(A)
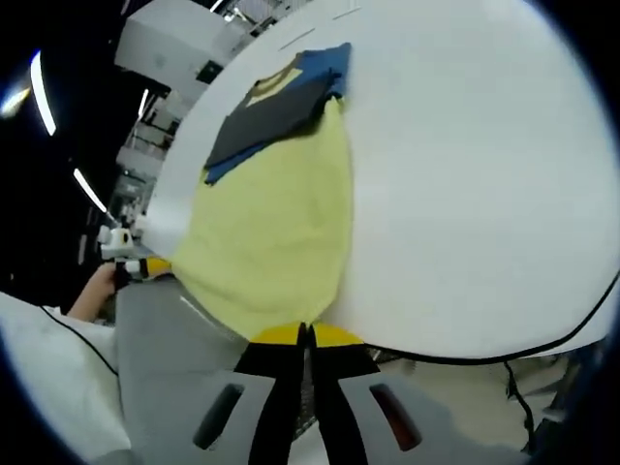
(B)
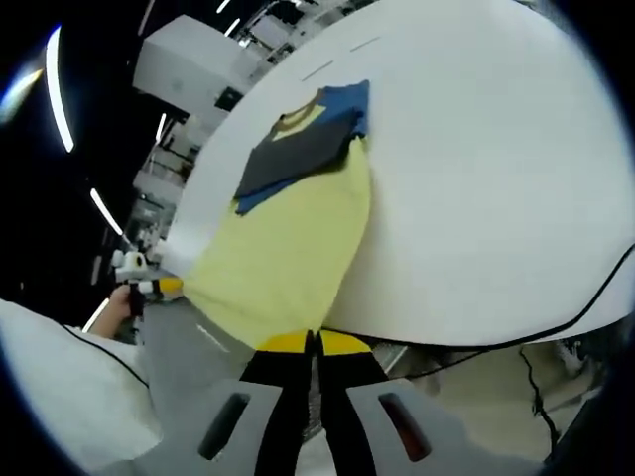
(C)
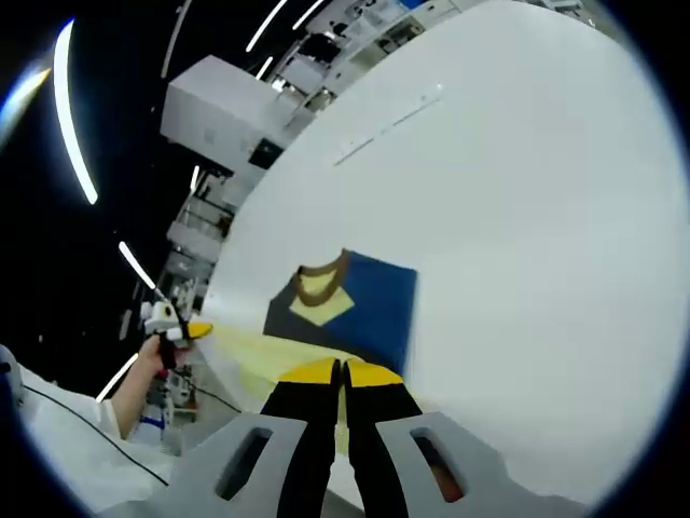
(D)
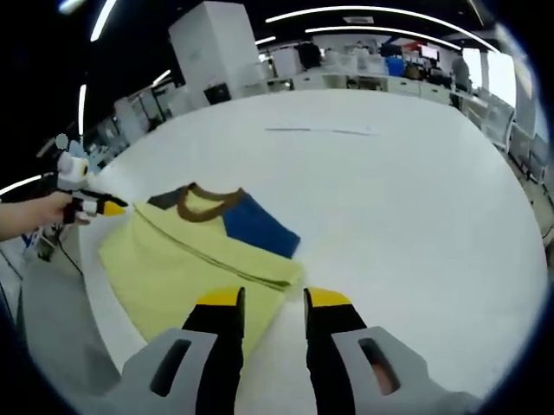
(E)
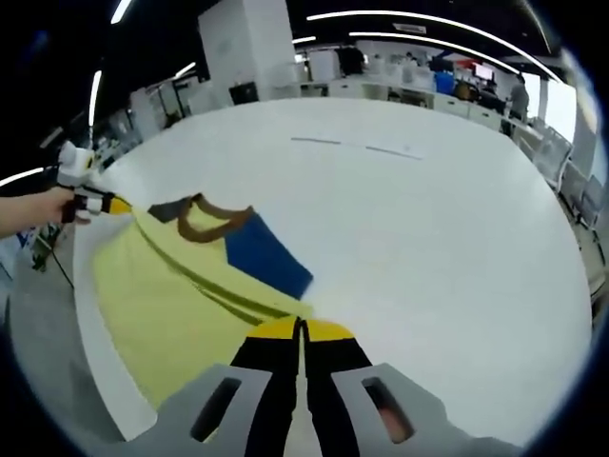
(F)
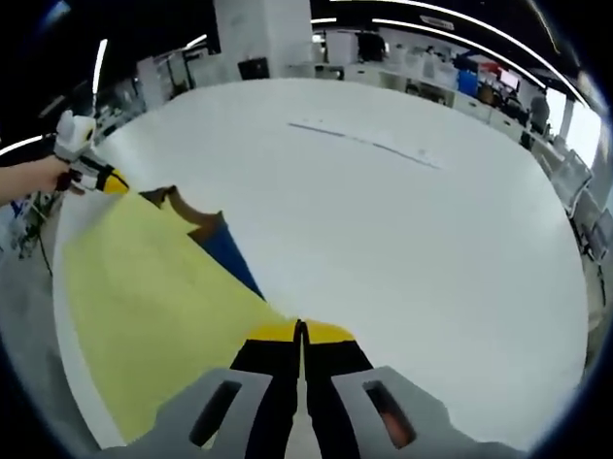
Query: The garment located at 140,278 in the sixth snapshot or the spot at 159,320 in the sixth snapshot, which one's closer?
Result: spot at 159,320 in the sixth snapshot
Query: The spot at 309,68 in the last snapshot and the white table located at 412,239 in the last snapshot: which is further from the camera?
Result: spot at 309,68 in the last snapshot
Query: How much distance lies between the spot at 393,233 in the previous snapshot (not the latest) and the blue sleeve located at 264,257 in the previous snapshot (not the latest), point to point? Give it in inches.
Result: 5.2
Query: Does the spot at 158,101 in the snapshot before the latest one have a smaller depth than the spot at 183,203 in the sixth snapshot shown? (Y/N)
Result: N.
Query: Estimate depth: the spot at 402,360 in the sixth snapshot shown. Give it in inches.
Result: 4.3
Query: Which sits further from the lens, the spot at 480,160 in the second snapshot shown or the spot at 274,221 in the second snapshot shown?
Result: spot at 274,221 in the second snapshot shown
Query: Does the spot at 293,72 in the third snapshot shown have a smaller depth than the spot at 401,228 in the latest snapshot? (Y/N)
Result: N.
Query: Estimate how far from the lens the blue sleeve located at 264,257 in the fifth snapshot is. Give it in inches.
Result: 7.5
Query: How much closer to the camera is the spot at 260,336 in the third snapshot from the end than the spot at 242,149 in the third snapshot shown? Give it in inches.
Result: 101.0
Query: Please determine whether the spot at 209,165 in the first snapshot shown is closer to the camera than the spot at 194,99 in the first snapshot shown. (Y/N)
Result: Y.
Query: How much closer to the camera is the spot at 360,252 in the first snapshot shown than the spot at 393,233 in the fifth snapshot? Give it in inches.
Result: 2.3
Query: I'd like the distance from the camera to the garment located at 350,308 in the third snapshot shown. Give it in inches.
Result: 10.4
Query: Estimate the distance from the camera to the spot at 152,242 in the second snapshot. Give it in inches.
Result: 172.1
